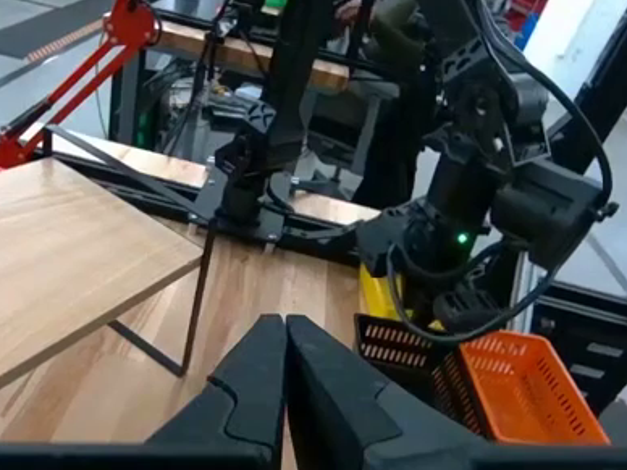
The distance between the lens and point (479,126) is 0.490m.
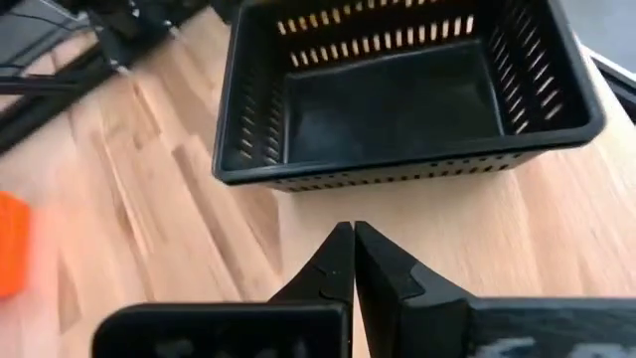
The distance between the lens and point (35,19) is 0.679m.
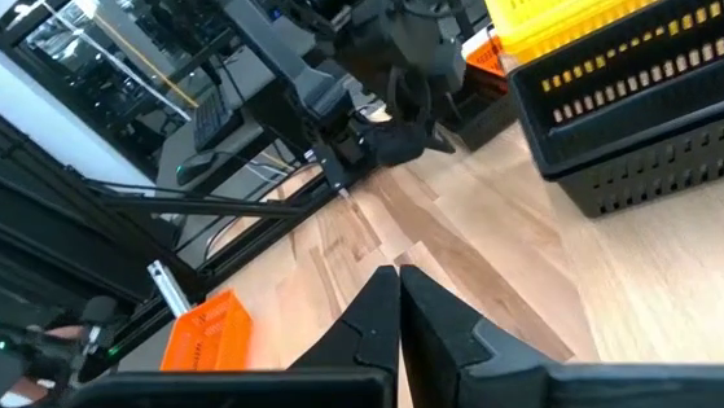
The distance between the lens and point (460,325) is 0.071m.
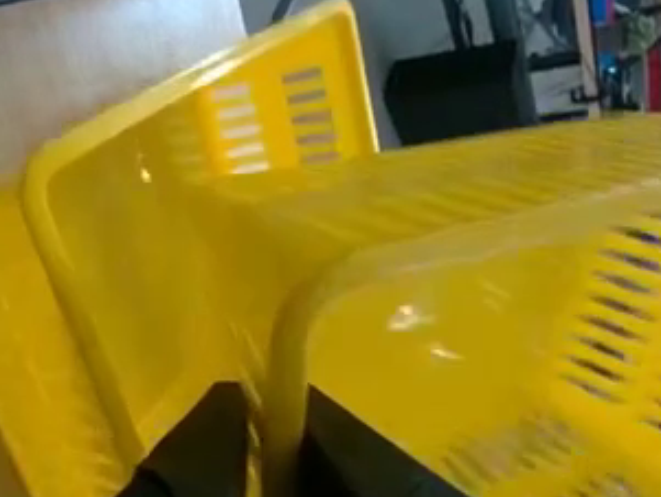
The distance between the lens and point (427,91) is 3.319m.
